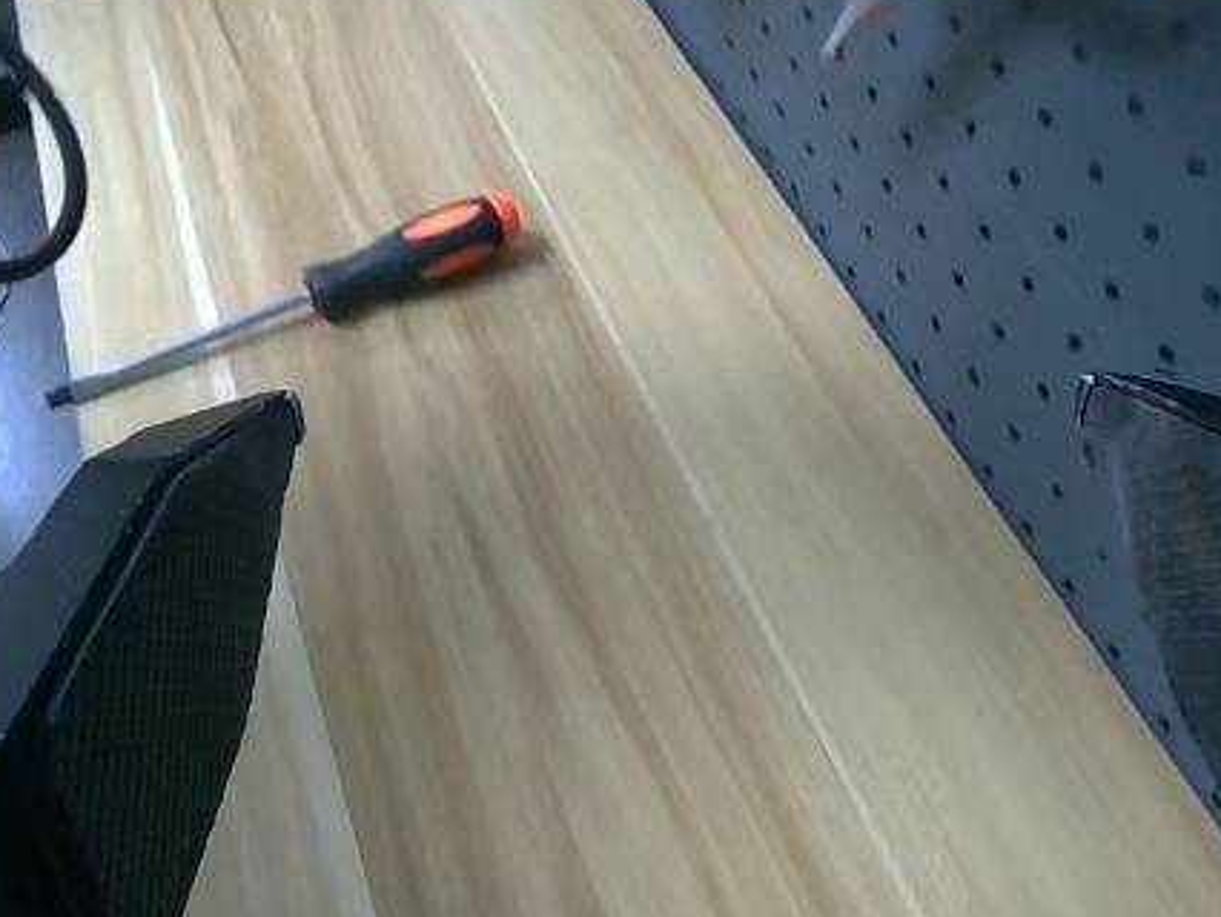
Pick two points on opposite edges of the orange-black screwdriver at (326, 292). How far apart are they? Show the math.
True size ≈ 17.6 cm
Opposite edges: (70, 403), (518, 211)
Apparent size = √((518 - 70)² + (403 - 211)²) = 487 px
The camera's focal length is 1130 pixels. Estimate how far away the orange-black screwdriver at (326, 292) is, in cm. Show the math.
Distance = focal length · true size / apparent size = 1130 · 17.6 / 487 = 40.8 cm
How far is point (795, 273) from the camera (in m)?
0.457
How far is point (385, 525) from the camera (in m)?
0.370
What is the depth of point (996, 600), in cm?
37.3
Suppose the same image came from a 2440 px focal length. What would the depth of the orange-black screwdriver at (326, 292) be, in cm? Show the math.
Distance = focal length · true size / apparent size = 2440 · 17.6 / 487 = 88.2 cm
